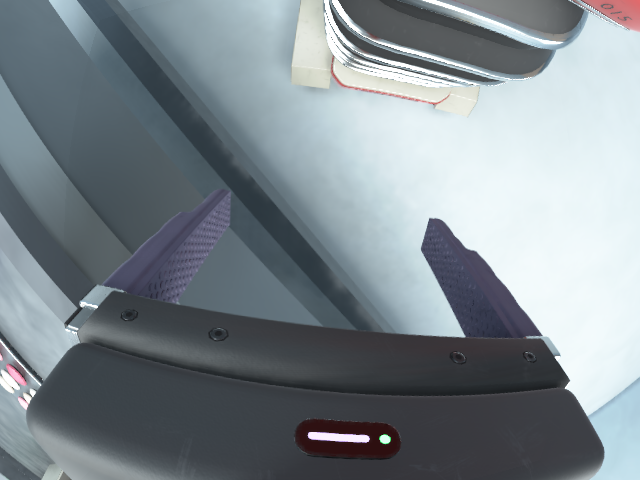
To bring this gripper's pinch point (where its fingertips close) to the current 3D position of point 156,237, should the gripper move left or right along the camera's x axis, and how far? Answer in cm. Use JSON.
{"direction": "left", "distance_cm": 7.7}

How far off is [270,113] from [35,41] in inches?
28.74

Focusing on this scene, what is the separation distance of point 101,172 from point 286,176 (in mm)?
756

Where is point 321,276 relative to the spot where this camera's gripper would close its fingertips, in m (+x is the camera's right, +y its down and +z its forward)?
(-0.002, 0.106, 0.618)

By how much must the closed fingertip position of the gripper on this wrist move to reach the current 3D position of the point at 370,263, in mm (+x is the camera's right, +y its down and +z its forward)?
(174, 96, 940)

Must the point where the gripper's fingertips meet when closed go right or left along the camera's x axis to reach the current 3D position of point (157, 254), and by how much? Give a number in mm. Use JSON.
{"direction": "left", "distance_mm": 70}

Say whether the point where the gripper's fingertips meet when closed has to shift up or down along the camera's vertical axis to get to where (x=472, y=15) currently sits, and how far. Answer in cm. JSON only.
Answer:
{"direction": "up", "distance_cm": 22.4}

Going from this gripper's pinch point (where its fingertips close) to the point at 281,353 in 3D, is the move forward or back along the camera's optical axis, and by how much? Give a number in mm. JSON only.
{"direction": "back", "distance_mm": 139}

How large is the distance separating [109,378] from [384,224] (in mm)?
1066

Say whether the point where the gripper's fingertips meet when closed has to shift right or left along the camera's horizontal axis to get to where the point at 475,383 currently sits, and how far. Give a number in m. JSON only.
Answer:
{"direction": "right", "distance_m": 0.030}

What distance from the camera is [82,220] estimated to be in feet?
0.746

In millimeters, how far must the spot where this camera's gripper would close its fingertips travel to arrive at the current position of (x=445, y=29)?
292

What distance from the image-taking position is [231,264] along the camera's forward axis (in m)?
0.416

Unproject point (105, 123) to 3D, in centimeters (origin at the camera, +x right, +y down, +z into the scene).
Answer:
(-26.8, -14.6, 32.8)

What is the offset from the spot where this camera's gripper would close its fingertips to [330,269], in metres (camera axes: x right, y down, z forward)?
(0.021, 0.087, 0.608)

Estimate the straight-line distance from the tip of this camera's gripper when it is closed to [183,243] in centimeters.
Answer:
10.1

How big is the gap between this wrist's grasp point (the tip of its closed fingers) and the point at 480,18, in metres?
0.282

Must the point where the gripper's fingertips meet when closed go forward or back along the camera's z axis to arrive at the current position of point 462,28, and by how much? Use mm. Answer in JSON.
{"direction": "forward", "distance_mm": 88}

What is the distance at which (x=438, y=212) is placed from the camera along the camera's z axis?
105.7 cm

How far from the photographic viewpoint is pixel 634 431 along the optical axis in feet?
4.271
